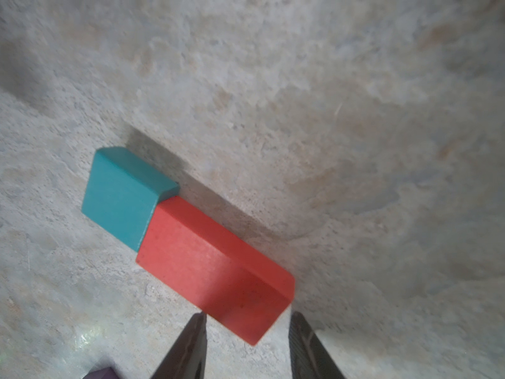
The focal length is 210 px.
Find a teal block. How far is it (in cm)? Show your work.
Pixel: (123, 194)
Endpoints: (90, 171), (152, 214)
Size in the image = √((152 − 90)² + (214 − 171)²) = 75 px
Actual size ≈ 3.0 cm
Depth = focal length × actual size ÷ size in the image = 210 × 3.0 ÷ 75 = 8.4 cm
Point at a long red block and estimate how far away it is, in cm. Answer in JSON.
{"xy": [215, 262], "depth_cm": 8.1}
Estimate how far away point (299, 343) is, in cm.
7.6
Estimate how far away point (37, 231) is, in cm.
13.0
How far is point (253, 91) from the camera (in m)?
0.079
